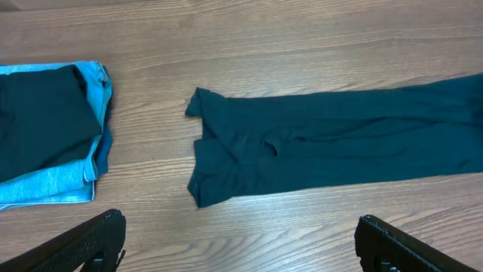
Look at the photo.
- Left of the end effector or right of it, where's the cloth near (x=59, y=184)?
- Left
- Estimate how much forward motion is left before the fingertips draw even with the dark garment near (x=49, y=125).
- 278 millimeters
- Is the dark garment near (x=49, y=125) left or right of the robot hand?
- Left
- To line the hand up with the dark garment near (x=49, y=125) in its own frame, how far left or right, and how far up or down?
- Left: 302 millimeters, down: 79 millimeters
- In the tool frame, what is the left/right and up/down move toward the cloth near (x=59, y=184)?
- Left: 306 millimeters, down: 178 millimeters
